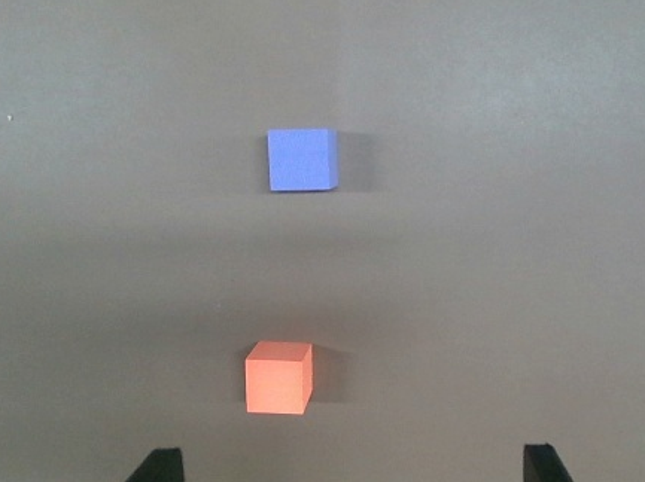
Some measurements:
Is the blue block at pixel <304, 155> less wide than 100 mm? Reply YES or NO. YES
In the camera's frame, what displacement brings the orange block at pixel <277, 366> to where the blue block at pixel <304, 155> is? Give left/right, up/down and forward/back. Report lengths in mm. No need to be exact. right by 36 mm, up by 218 mm and back by 45 mm
